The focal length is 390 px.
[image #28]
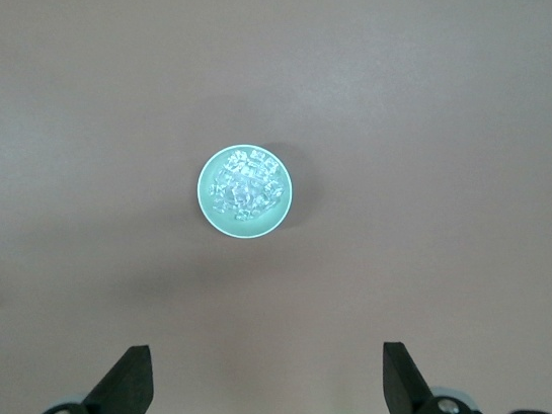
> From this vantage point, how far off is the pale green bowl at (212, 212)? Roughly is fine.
Roughly 58 centimeters.
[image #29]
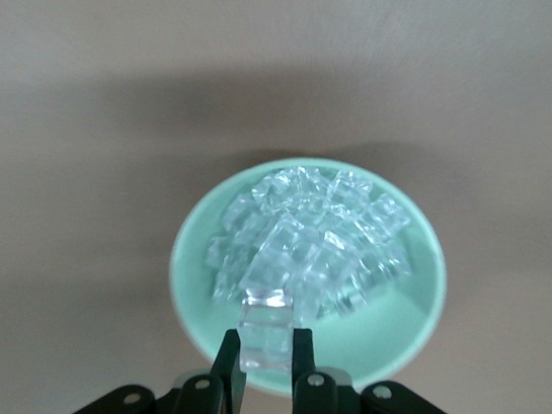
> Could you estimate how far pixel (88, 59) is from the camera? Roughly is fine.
Roughly 22 centimeters.
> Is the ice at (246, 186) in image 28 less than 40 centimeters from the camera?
No.
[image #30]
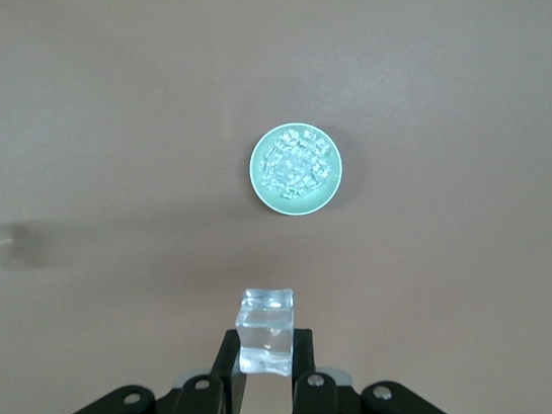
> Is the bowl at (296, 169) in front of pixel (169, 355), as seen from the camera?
Yes.
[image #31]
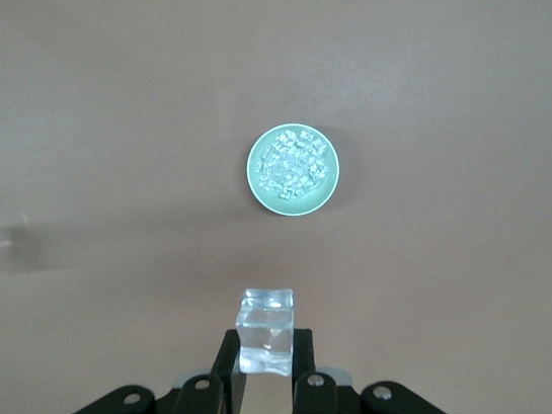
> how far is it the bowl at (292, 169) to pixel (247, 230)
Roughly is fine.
Roughly 13 centimeters.
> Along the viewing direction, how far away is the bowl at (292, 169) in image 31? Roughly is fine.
Roughly 60 centimeters.
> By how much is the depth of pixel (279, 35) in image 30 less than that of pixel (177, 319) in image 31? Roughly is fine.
9 centimeters.
